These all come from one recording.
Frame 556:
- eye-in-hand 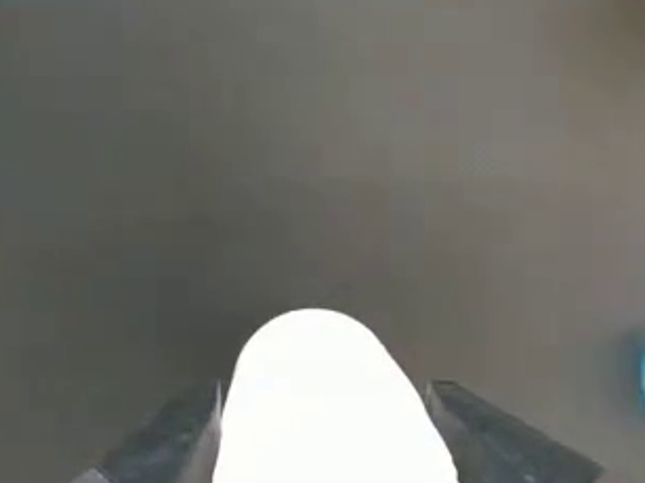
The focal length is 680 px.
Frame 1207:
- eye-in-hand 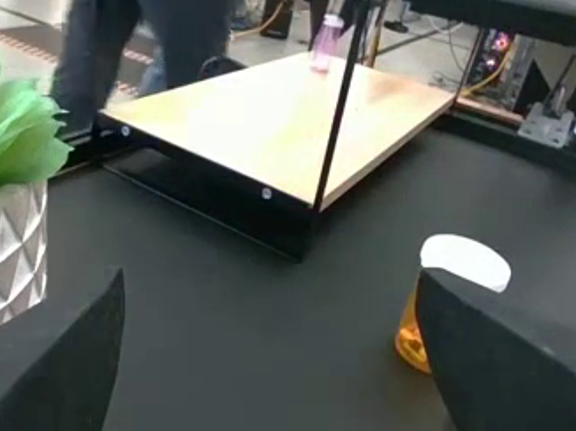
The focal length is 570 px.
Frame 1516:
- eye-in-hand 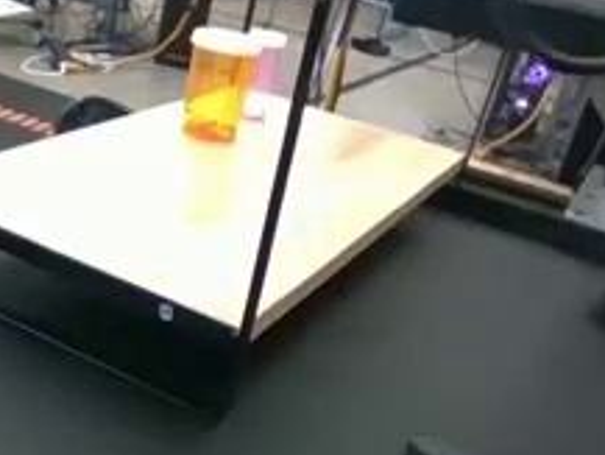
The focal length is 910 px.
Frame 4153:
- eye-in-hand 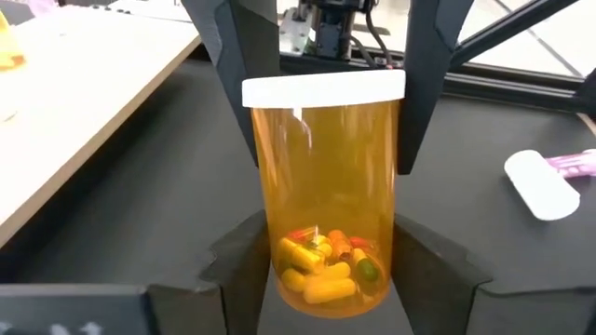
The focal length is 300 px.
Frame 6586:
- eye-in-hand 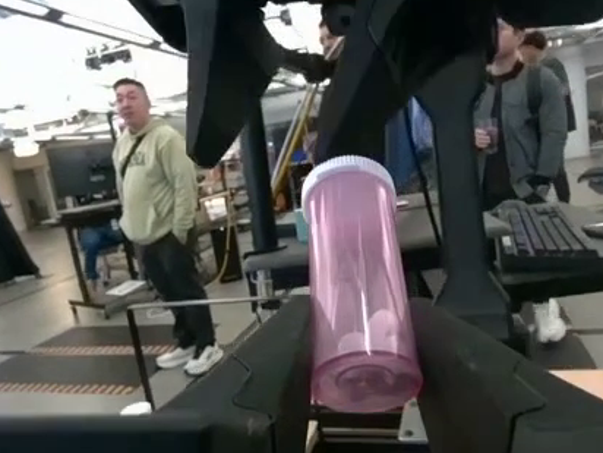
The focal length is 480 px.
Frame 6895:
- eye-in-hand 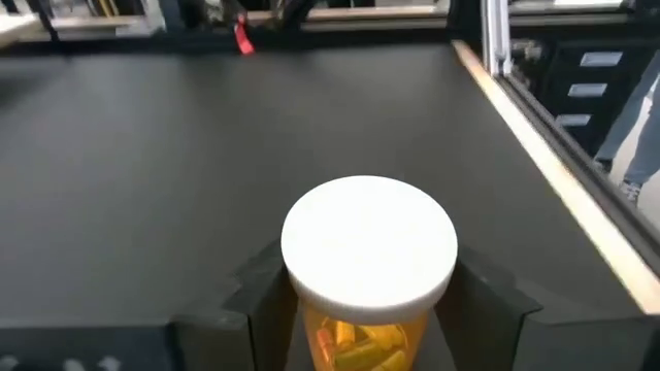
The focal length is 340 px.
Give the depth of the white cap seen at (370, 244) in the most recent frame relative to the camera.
8.3 centimeters
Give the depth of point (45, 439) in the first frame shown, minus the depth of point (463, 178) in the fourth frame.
-15.0 centimeters
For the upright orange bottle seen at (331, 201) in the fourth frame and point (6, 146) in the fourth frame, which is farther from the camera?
Point (6, 146) in the fourth frame
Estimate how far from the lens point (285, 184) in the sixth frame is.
21.3 centimeters
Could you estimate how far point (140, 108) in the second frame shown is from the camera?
44.0 centimeters
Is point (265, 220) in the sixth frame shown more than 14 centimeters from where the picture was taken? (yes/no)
Yes
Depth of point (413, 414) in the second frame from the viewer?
26.6 centimeters
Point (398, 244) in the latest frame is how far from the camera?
8.2 centimeters
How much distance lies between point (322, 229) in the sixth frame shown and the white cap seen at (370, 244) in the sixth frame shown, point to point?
1.3 centimeters
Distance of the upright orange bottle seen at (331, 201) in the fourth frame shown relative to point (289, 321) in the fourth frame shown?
14.3 centimeters
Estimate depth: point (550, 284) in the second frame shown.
42.7 centimeters
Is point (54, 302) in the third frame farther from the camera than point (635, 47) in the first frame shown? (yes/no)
Yes
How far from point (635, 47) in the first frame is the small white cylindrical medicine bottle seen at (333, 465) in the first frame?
12.4 centimeters
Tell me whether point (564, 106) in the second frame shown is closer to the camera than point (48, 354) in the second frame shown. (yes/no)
No
